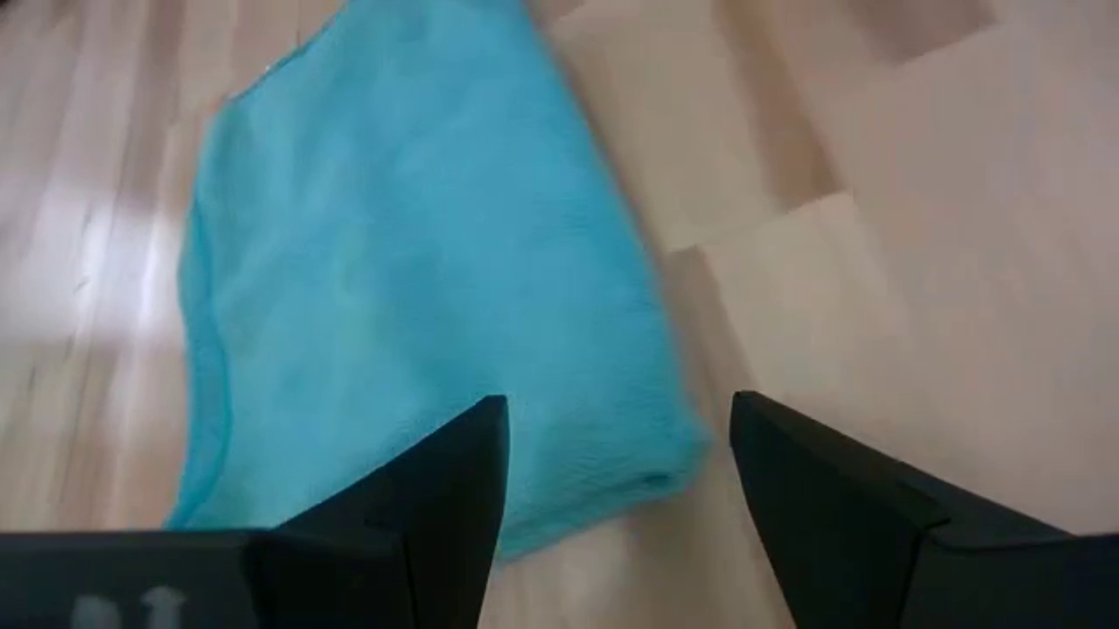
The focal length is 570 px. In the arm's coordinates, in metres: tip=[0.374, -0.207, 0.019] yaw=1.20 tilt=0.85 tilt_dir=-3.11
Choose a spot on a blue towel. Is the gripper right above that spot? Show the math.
Blue towel: pixel (417, 276)
Spot straight below the gripper: (649, 440)
Error right in the image ≈ -0.070 m
Error up in the image ≈ 0.055 m
Image right, in the arm's axes = (cos(yaw), sin(yaw)) = (cos(1.20), sin(1.20)) = (0.362, 0.932)
Image up, in the arm's axes = (-sin(yaw), cos(yaw)) = (-0.932, 0.362)
Move = error right × image right + error up × image up = -0.070 × (0.362, 0.932) + 0.055 × (-0.932, 0.362) = (-0.077, -0.045) m
Goal = tip + move = (0.374, -0.207) + (-0.077, -0.045) = (0.297, -0.252) m
Length of the move = √((-0.077)² + (-0.045)²) = 0.089 m
Lined up (within 0.02 m)? 0.089 ≥ 0.02, so no
